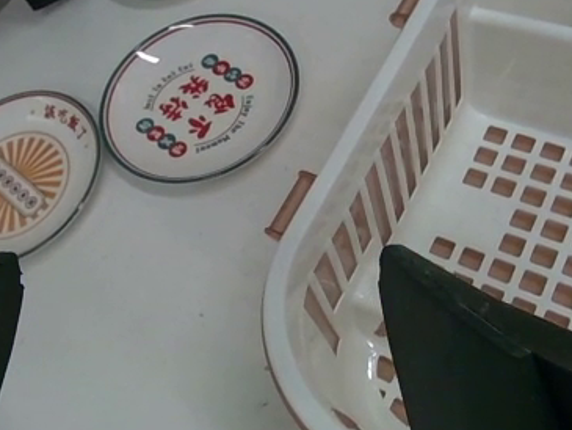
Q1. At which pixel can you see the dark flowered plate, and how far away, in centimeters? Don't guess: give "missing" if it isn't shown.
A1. missing

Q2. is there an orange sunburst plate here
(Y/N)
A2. Y

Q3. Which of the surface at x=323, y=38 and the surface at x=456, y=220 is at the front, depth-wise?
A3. the surface at x=456, y=220

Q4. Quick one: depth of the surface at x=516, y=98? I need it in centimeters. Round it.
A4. 49 centimetres

